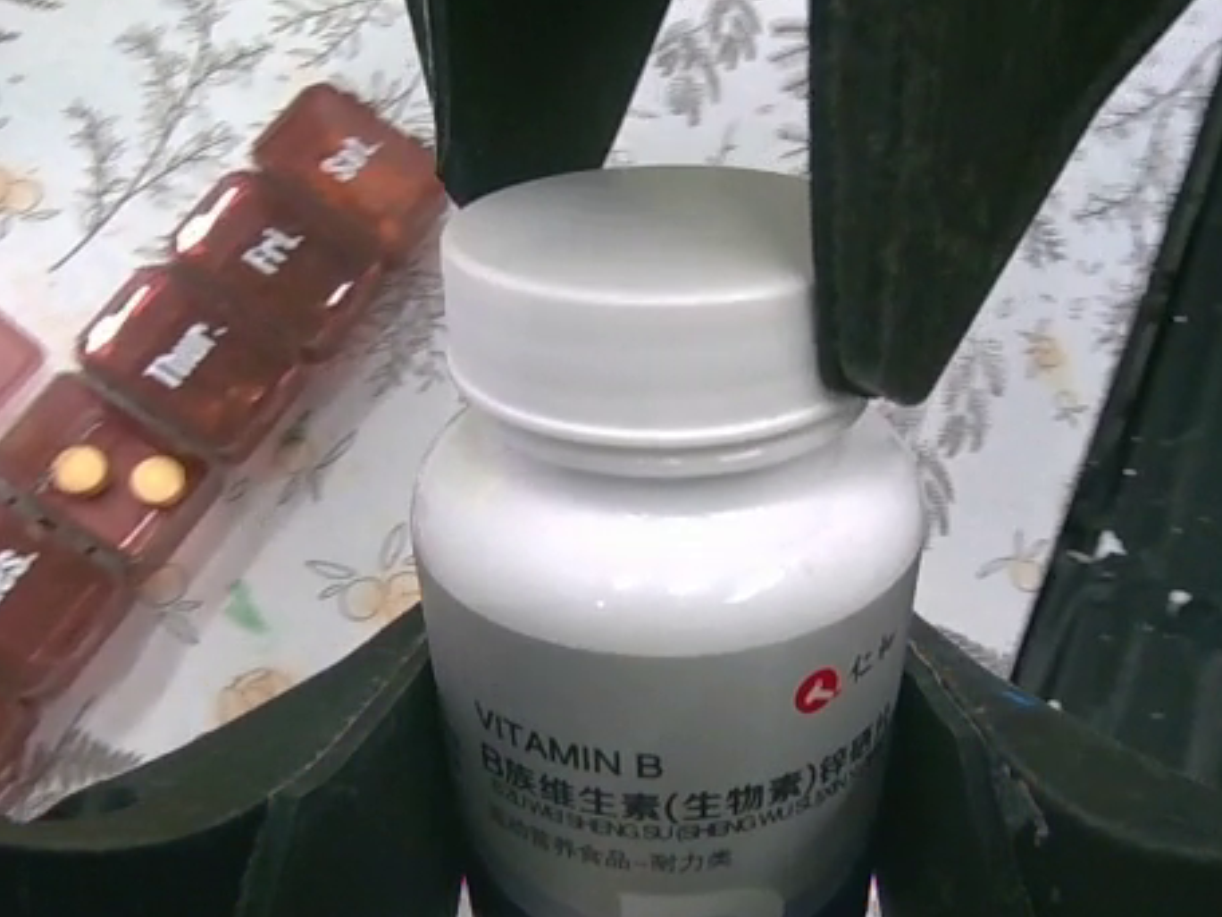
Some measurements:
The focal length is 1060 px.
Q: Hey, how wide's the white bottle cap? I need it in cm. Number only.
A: 3.0
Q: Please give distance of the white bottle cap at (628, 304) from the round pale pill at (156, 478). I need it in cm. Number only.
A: 18.0
